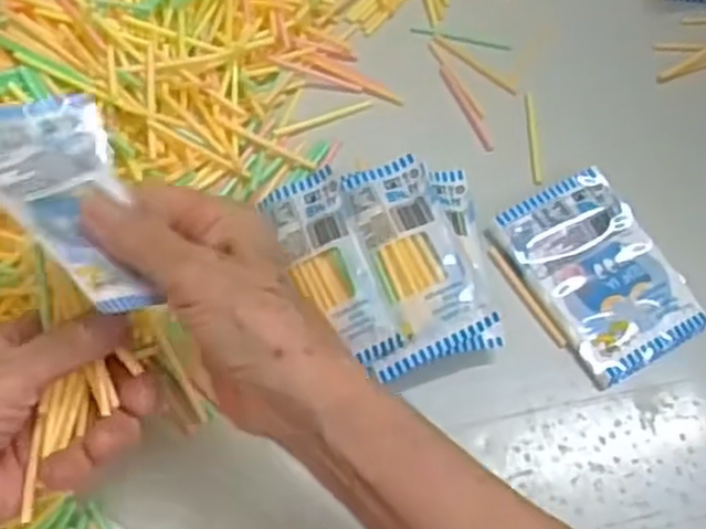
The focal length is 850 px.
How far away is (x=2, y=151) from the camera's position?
327 mm

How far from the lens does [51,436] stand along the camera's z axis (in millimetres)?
348

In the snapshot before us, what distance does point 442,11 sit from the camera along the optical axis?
0.534 m

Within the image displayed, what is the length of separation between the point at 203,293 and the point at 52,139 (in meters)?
0.101

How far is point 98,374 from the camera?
35.8 cm

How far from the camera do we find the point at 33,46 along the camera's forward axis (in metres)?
0.454

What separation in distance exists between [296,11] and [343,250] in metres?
0.173

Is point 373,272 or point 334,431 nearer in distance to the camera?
point 334,431

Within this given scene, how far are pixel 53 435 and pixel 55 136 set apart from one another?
12.2 cm

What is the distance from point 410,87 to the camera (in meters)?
0.509

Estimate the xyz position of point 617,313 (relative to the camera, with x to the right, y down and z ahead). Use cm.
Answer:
(13.5, 2.5, 43.1)

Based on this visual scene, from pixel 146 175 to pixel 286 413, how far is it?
0.198 m

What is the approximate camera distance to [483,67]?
0.516 metres

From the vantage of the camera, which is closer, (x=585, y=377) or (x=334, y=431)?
(x=334, y=431)

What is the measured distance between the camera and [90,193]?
0.342 metres

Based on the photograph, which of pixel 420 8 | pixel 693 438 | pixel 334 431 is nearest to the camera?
pixel 334 431

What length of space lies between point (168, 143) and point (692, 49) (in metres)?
0.317

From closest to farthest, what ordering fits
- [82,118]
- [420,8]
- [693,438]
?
[82,118] → [693,438] → [420,8]

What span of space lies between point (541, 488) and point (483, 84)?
239 millimetres

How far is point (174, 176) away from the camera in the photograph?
0.458 metres

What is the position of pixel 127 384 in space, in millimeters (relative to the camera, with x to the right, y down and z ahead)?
(-94, 50, 361)

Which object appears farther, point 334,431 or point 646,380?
point 646,380

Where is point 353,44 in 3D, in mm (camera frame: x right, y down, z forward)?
(0, -137, 520)
